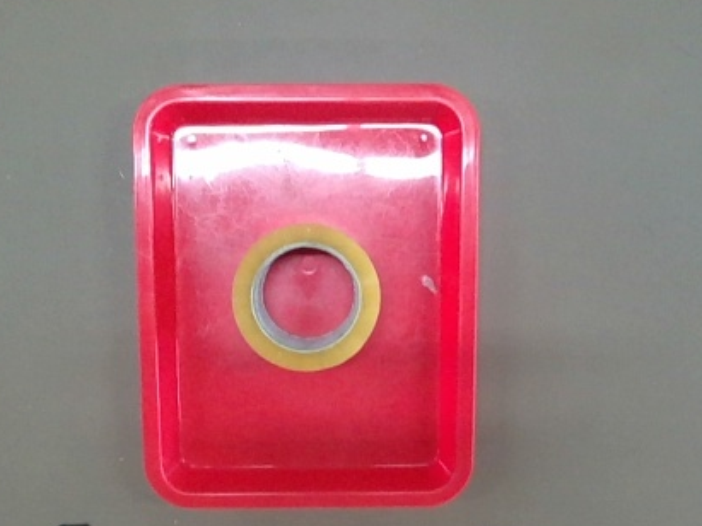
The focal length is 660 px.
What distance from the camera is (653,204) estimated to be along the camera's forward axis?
54.7 cm

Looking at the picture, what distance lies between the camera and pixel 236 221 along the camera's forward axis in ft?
1.766

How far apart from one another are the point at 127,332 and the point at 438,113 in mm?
307

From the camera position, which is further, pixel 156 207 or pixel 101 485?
pixel 101 485

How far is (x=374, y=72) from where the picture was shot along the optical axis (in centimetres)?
53.6

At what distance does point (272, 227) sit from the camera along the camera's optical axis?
53.9cm

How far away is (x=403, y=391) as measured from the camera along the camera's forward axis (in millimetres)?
548

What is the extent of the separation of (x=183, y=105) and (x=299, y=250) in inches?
5.63

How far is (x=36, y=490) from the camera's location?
545 millimetres

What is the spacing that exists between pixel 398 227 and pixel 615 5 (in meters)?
0.245

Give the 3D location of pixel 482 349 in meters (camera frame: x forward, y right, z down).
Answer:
(0.549, 0.109, 0.072)

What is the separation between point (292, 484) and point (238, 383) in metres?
0.094

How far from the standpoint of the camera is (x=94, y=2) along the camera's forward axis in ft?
1.732

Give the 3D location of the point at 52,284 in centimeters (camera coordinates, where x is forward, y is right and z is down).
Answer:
(53.8, -24.6, 1.8)

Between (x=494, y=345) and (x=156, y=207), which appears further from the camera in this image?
(x=494, y=345)

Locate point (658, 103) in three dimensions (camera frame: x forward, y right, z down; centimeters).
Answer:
(54.3, 24.7, -12.8)

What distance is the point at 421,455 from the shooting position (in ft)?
1.805

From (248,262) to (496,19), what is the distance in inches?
10.80

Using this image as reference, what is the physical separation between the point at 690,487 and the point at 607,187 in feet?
0.880

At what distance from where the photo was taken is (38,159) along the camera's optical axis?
0.533 metres
